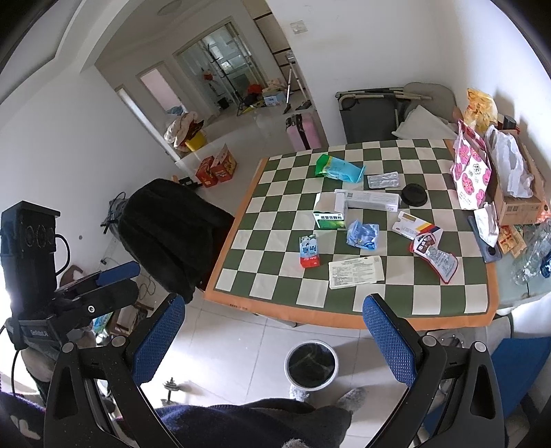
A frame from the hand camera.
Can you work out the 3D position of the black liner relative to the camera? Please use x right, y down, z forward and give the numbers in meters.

[0.198, 0.697, 0.952]

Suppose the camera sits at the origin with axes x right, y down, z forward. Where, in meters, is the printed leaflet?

[0.206, 0.094, 0.501]

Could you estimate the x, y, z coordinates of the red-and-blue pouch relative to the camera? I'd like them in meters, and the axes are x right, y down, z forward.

[0.094, 0.045, 0.571]

